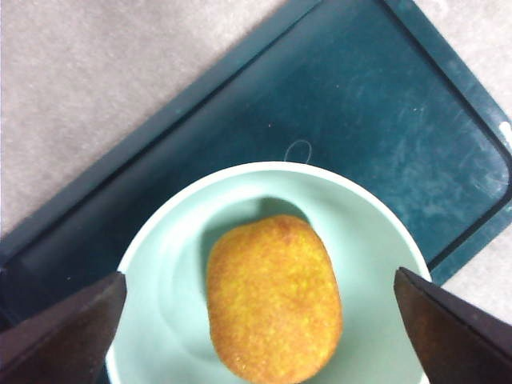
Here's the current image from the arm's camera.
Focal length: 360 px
Relative to the gripper's fingertips, the orange-brown fruit is positioned four millimetres to the right, eighteen millimetres down and sixteen millimetres forward.
To bring the tool in line with the bowl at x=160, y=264, nudge it left.
To be level with the bowl, the gripper must still advance forty millimetres.
